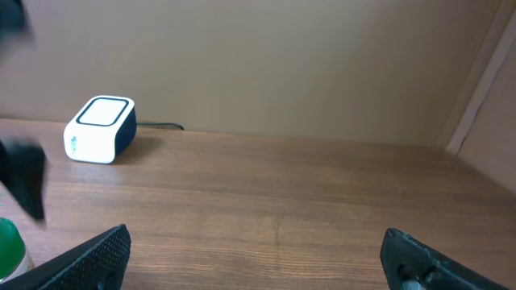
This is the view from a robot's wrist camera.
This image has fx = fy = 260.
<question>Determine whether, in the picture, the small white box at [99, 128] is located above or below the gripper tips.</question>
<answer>The small white box at [99, 128] appears above the gripper tips in the picture.</answer>
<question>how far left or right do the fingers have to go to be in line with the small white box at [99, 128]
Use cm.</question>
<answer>Approximately 27.2cm to the left.</answer>
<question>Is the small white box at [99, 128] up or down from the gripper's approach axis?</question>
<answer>The gripper should go down.</answer>
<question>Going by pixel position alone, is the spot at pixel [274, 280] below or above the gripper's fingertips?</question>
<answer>The spot at pixel [274, 280] appears below the gripper's fingertips in the shot.</answer>
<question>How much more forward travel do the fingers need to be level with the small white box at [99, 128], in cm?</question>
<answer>About 34.6cm along the axis.</answer>
